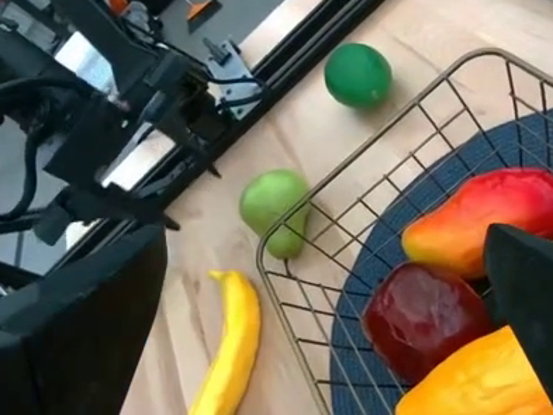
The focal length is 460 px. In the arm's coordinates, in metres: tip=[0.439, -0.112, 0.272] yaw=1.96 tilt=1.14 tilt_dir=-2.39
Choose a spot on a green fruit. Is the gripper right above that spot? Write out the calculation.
Green fruit: pixel (358, 69)
Going straight down, the gripper lands at: (527, 381)
Error right in the picture ≈ -0.074 m
Error up in the picture ≈ 0.310 m
Picture right, in the arm's axes = (cos(yaw), sin(yaw)) = (cos(1.96), sin(1.96)) = (-0.379, 0.925)
Picture up, in the arm's axes = (-sin(yaw), cos(yaw)) = (-0.925, -0.379)
Move = error right · picture right + error up · picture up = -0.074 · (-0.379, 0.925) + 0.310 · (-0.925, -0.379) = (-0.259, -0.186) m
Goal = tip + move = (0.439, -0.112) + (-0.259, -0.186) = (0.180, -0.298) m
Distance to move = √((-0.259)² + (-0.186)²) = 0.319 m
Lined up (within 0.02 m)? 0.319 ≥ 0.02, so no
